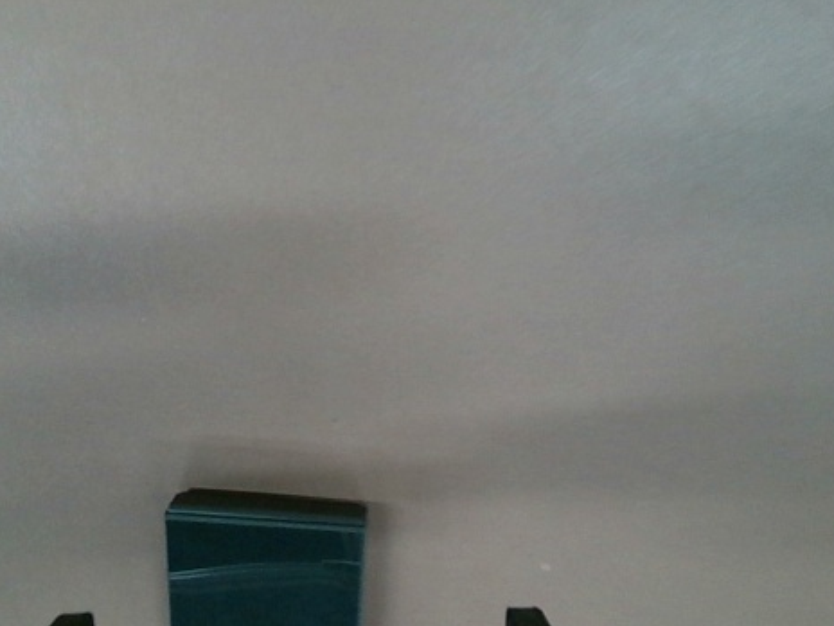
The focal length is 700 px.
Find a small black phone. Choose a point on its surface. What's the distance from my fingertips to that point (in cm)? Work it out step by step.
Where the fingertips would meet: at (301, 623), depth ~ 16.4 cm
Small black phone: at (266, 601), depth ~ 24.5 cm
Ahead = object depth - fingertip depth = 24.5 - 16.4 = 8.1 cm
Right of the fingertips ~ -1.8 cm
Down from the fingertips ~ 2.2 cm
Straight-line distance = sqrt(ahead**2 + right**2 + down**2) = sqrt(8.1**2 + (-1.8)**2 + 2.2**2) = 8.6 cm
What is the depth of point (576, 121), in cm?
21.1
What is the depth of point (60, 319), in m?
0.242
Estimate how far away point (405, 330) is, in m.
0.233
